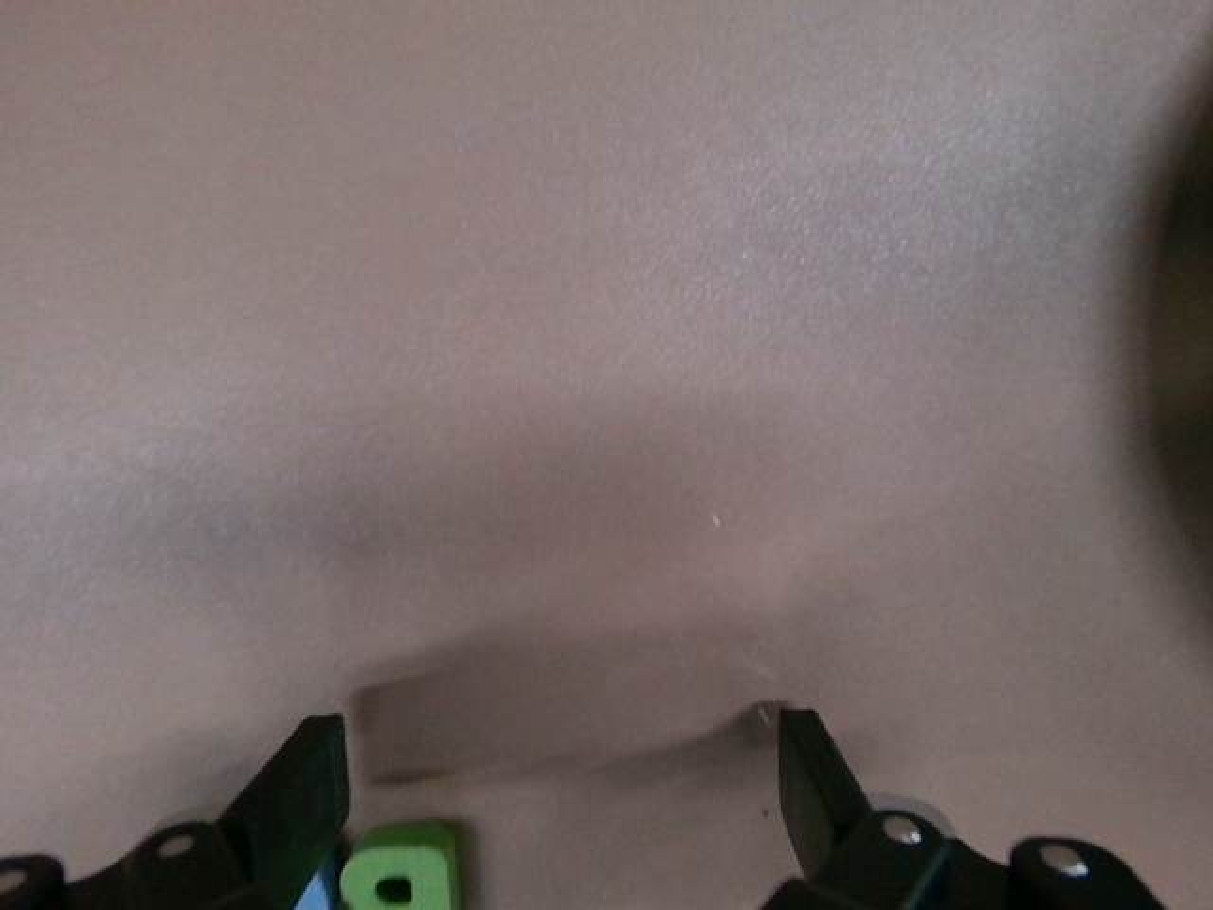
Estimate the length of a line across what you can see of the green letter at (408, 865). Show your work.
Physical span ≈ 2.3 cm
Opposite edges: (343, 865), (457, 865)
Apparent span = 457 − 343 = 114 px
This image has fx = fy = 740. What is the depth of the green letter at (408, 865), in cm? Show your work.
Distance = focal length × physical span ÷ apparent span = 740 × 2.3 ÷ 114 = 14.9 cm
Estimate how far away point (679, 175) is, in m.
0.139
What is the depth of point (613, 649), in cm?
15.0
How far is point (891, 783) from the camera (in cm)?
15.2
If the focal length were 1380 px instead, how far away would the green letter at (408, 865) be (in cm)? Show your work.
Distance = focal length × physical span ÷ apparent span = 1380 × 2.3 ÷ 114 = 27.8 cm
